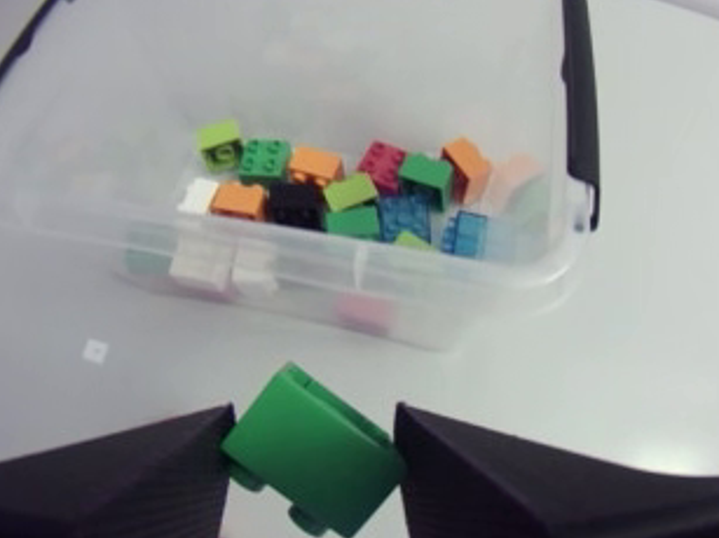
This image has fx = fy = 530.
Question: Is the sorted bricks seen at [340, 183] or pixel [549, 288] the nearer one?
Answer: Pixel [549, 288].

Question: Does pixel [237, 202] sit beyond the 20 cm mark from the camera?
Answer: Yes.

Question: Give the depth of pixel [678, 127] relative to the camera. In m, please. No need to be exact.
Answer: 0.38 m.

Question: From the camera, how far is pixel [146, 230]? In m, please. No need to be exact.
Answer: 0.18 m.

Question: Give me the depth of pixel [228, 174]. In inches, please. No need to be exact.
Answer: 15 in.

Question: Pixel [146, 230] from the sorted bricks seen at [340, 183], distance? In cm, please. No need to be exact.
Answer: 18 cm.

